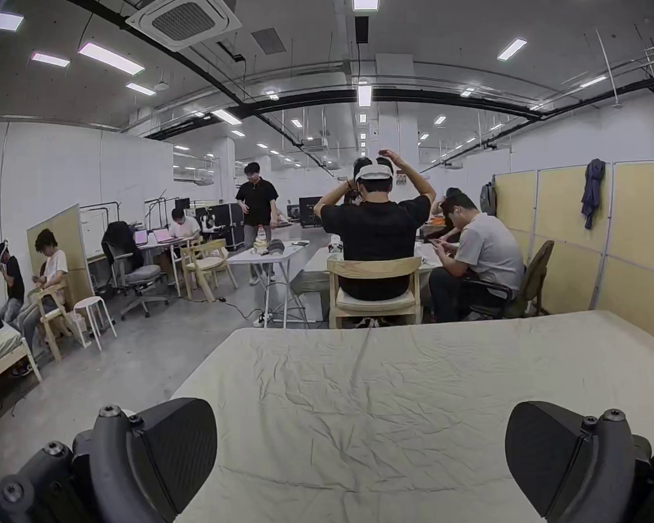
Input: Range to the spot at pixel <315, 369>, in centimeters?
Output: Maybe 79.6 centimeters.
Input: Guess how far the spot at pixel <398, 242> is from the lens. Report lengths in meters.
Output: The depth is 1.250 meters.
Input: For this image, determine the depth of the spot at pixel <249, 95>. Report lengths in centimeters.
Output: About 554.1 centimeters.
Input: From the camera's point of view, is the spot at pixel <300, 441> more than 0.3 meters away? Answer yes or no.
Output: Yes
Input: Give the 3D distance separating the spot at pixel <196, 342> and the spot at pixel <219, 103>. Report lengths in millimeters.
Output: Best guess: 6616 millimeters.
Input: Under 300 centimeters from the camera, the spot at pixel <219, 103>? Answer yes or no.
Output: No
